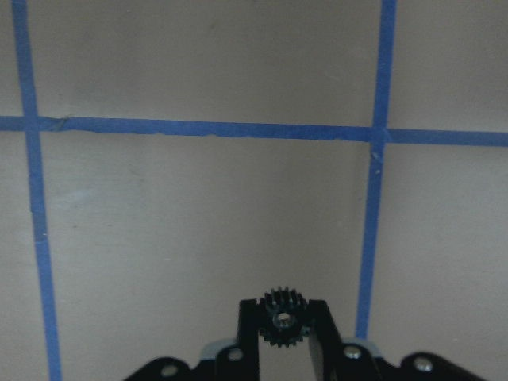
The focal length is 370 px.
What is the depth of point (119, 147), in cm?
25.6
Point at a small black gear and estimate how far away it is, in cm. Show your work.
Location: (286, 325)
Endpoints: (284, 289), (284, 344)
Size in pixels = 344 - 289 = 55 px
True size ~ 2.2 cm
Distance from the camera = focal length * true size / size in pixels = 370 * 2.2 / 55 = 14.8 cm
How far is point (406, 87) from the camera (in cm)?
24.9
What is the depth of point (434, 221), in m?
0.269
